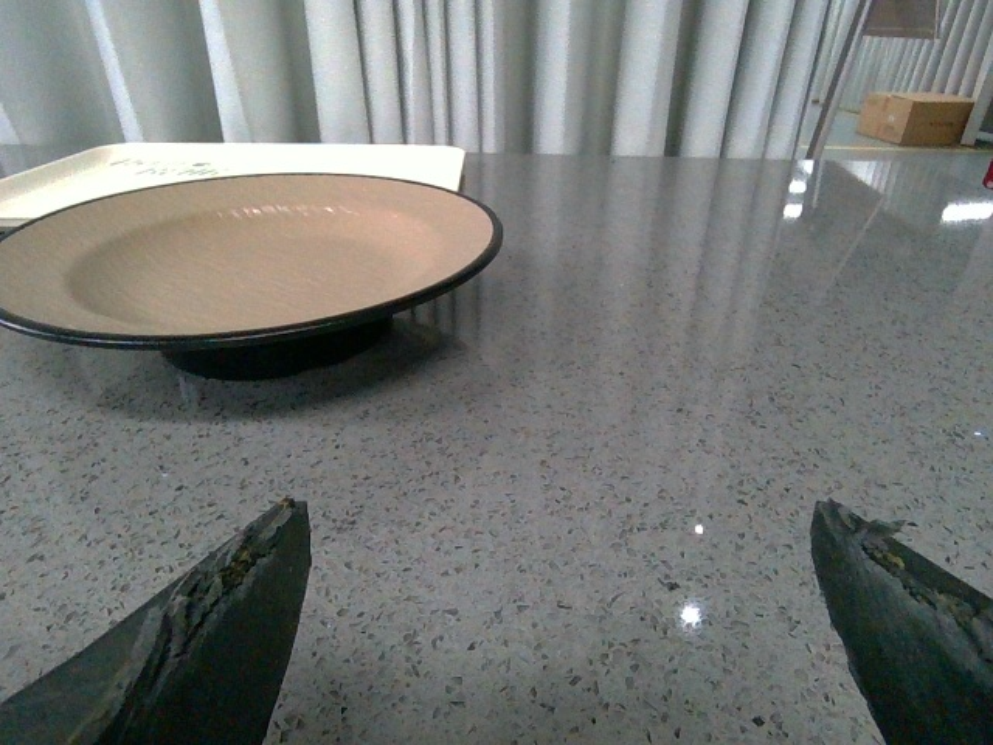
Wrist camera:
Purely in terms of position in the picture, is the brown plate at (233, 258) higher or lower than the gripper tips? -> higher
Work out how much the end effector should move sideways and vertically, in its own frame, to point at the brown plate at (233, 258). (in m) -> left by 0.15, down by 0.04
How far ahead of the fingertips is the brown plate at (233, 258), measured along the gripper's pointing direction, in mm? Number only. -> 245
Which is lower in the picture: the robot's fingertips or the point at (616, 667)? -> the point at (616, 667)
